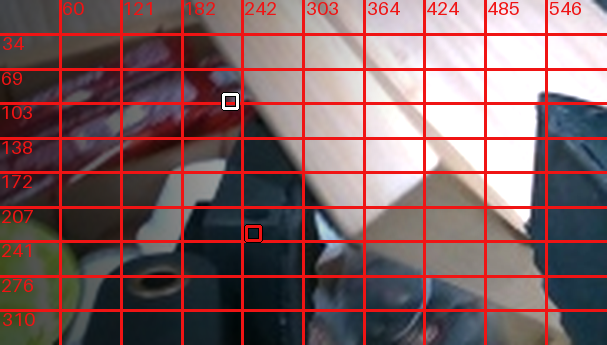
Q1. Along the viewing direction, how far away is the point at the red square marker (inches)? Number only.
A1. 2.9

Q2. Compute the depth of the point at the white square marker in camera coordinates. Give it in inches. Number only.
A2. 13.0

